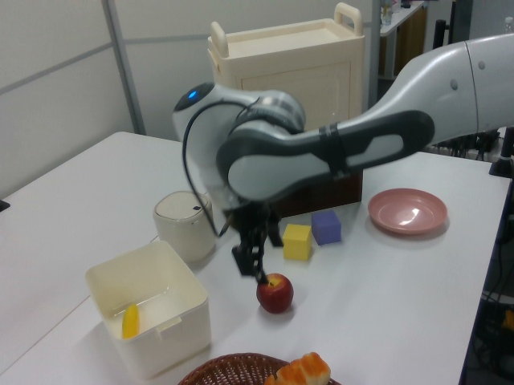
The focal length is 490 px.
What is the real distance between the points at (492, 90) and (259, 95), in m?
0.28
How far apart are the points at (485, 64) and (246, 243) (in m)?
0.42
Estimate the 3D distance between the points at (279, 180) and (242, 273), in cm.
25.4
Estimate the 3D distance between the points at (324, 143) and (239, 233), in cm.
27.1
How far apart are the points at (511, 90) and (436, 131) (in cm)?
8.8
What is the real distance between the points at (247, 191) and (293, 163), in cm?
6.7
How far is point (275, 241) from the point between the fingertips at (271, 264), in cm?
4.5
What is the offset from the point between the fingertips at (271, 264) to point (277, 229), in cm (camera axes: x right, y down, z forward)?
1.0, -6.1, 0.1
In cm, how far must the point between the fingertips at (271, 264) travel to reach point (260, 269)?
6.9
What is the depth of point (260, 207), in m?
0.76
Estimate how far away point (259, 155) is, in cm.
57.2
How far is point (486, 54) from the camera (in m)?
0.54
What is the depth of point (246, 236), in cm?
77.9
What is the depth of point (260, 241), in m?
0.80
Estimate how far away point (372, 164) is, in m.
0.57
